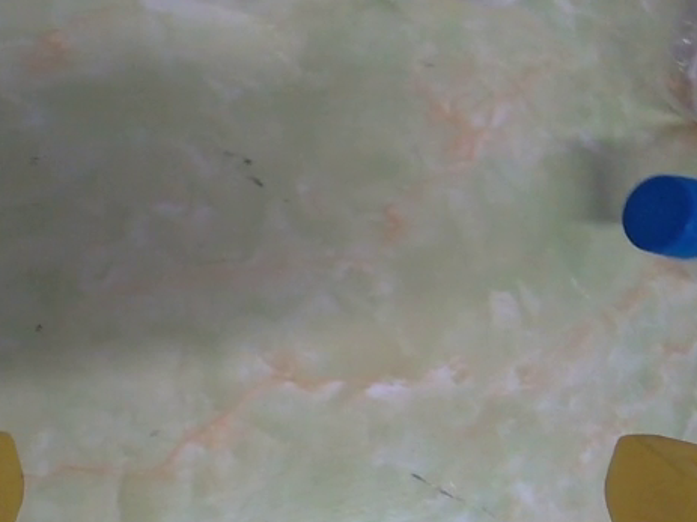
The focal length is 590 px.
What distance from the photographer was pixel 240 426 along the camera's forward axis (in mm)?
178

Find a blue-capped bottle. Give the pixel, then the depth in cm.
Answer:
[675,217], 21.7 cm

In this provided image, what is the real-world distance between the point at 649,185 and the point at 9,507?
0.225 m

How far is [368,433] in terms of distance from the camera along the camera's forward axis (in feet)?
0.643

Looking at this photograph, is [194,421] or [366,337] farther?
[366,337]

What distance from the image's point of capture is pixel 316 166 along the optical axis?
201 mm

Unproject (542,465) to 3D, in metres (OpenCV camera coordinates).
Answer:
(0.071, 0.076, 0.225)

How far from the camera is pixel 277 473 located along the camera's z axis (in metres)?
0.181

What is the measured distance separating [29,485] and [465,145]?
18.4cm

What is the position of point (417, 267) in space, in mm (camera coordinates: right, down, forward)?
(24, 2, 213)

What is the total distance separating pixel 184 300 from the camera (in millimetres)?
175

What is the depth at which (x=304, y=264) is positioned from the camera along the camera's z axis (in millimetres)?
194

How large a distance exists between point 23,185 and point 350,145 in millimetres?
106

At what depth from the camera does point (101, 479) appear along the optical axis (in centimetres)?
15.9

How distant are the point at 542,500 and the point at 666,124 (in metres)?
0.181

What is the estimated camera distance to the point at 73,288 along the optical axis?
16.2cm

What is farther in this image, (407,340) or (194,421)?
(407,340)

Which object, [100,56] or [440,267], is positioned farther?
[440,267]
